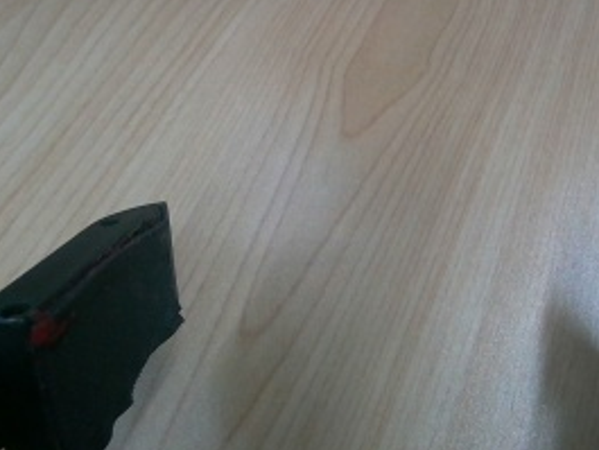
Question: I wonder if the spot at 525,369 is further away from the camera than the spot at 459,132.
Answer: nope

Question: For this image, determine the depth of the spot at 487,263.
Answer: 11.0 centimeters

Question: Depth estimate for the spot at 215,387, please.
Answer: 10.8 centimeters

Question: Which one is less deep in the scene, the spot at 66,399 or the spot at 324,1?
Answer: the spot at 66,399

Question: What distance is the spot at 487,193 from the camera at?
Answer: 11.8 centimeters

